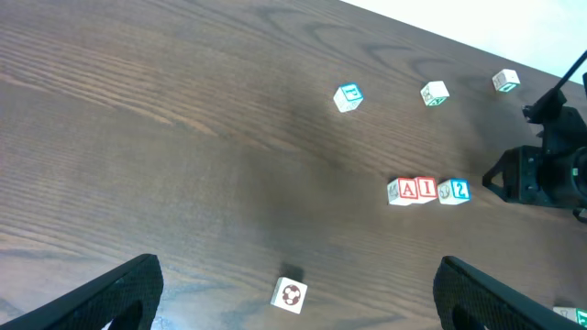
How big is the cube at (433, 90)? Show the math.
Actual size: about 4.1 cm
Edge pixels: (429, 82), (440, 104)
Apparent size = sqrt((440 - 429)^2 + (104 - 82)^2) = 25 px
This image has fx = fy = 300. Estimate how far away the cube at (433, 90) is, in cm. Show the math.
Depth = focal length * actual size / apparent size = 300 * 4.1 / 25 = 49.2 cm
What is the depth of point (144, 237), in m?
0.340
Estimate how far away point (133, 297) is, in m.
0.080
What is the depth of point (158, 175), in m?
0.370
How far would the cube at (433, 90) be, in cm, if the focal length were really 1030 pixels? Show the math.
Depth = focal length * actual size / apparent size = 1030 * 4.1 / 25 = 168.9 cm
